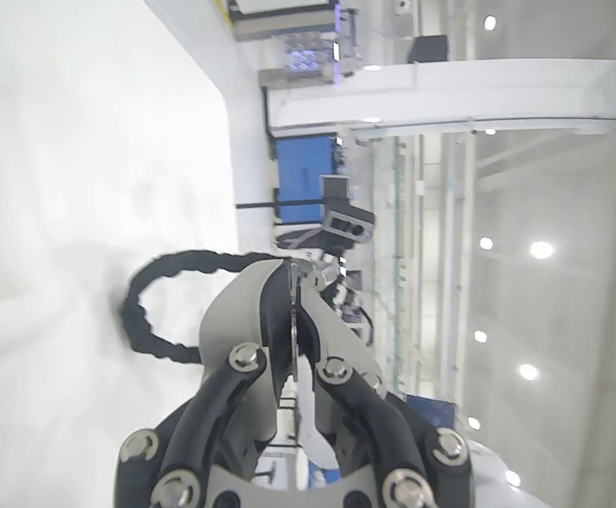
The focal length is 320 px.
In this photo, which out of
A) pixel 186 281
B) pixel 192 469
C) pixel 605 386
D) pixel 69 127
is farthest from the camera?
pixel 605 386

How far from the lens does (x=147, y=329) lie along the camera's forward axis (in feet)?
1.150

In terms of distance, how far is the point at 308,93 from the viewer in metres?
4.271

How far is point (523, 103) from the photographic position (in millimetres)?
4081

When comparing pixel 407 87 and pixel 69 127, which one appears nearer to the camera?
pixel 69 127

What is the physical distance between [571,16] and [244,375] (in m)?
5.857

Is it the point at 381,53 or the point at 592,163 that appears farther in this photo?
the point at 381,53

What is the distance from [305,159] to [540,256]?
3730 mm

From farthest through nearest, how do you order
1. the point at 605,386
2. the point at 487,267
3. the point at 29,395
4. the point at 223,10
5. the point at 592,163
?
the point at 487,267 > the point at 592,163 > the point at 605,386 > the point at 223,10 > the point at 29,395

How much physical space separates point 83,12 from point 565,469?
6.245 meters

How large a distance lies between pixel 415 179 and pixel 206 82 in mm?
5979

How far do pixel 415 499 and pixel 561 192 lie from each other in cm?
570.9

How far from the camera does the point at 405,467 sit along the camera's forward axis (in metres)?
0.062

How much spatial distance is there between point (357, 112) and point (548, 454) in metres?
5.563

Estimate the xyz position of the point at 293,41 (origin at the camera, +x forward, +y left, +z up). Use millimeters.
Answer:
(3982, 182, 2591)

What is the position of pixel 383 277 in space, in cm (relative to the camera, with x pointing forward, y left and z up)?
(657.7, -157.6, -50.3)

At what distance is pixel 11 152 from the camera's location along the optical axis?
0.706 feet

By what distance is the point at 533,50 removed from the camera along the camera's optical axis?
429.8 cm

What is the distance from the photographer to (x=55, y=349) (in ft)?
0.783

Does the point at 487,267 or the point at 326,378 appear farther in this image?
the point at 487,267

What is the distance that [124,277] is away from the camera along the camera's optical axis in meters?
0.338

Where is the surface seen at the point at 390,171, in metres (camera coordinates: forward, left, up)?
(6.145, -1.568, 1.559)

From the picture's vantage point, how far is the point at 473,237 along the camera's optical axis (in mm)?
5649
